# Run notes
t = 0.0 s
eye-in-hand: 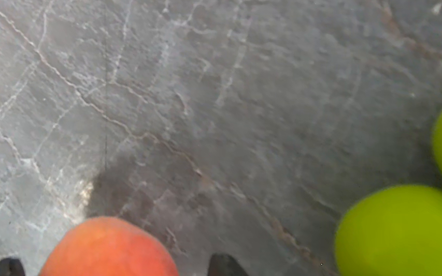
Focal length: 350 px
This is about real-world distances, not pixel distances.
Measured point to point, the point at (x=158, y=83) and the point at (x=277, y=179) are 0.044 m apart.
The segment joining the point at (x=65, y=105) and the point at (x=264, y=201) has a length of 0.070 m.
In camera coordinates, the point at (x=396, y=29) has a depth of 0.109 m.
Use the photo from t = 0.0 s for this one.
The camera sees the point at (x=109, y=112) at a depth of 0.113 m.
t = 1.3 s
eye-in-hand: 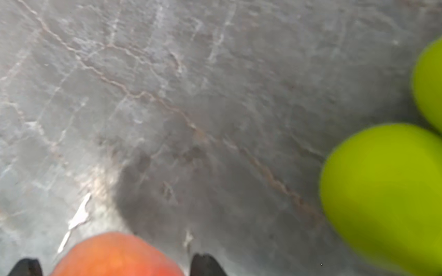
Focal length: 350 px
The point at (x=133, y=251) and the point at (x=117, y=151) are 0.045 m apart.
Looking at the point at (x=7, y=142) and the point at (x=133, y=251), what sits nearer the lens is the point at (x=133, y=251).
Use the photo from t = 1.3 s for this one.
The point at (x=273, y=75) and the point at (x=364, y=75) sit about 0.024 m from each other.
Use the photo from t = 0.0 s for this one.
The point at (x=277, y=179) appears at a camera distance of 0.116 m.
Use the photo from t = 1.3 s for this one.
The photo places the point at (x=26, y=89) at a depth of 0.119 m.
